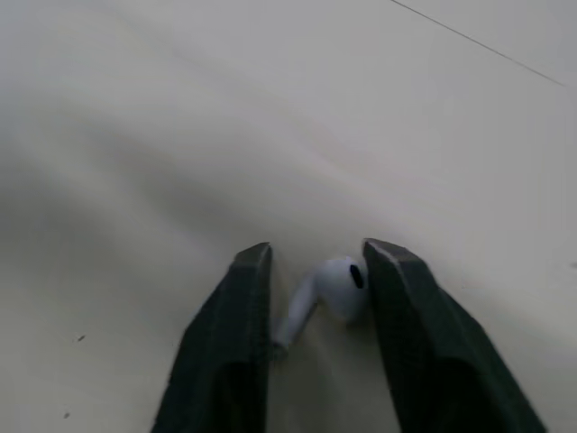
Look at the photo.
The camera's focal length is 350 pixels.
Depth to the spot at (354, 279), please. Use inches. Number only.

3.7

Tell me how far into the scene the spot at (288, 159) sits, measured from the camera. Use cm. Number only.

12.5

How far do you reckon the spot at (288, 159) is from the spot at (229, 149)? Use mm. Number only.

22

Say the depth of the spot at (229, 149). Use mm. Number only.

127

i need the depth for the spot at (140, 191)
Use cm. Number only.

12.0

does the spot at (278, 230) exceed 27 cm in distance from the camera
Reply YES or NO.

NO

